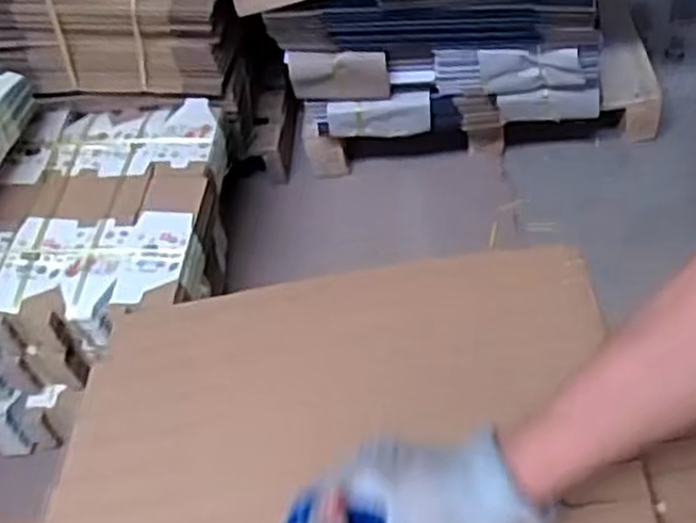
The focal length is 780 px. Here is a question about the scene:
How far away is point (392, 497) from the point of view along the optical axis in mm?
435

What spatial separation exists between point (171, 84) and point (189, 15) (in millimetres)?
169

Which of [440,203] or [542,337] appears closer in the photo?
[542,337]

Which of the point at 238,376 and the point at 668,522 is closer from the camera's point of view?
the point at 668,522

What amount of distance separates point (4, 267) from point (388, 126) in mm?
753

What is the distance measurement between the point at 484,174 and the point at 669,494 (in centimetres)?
127.0

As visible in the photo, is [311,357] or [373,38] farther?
[373,38]

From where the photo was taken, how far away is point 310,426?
648 mm

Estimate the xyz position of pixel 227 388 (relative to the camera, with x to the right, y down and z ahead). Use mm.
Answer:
(-93, 100, 686)

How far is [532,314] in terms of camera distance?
654mm

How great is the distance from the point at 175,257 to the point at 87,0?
1.646 feet

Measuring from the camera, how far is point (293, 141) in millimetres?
1800

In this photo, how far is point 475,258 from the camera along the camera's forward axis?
0.735m

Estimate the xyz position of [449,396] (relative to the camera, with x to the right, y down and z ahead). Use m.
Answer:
(0.085, 0.107, 0.637)

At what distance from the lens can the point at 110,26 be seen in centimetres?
151.0

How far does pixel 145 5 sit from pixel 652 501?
125.7cm

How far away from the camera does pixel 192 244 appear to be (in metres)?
1.398

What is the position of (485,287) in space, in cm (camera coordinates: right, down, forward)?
(12.4, 2.2, 68.7)

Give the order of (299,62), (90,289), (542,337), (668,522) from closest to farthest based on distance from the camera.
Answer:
(668,522) < (542,337) < (90,289) < (299,62)

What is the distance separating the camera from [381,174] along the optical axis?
1.820m

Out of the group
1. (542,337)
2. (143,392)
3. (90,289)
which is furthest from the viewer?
(90,289)

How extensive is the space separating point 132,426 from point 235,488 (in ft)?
0.370

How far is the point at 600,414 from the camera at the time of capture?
41.7cm
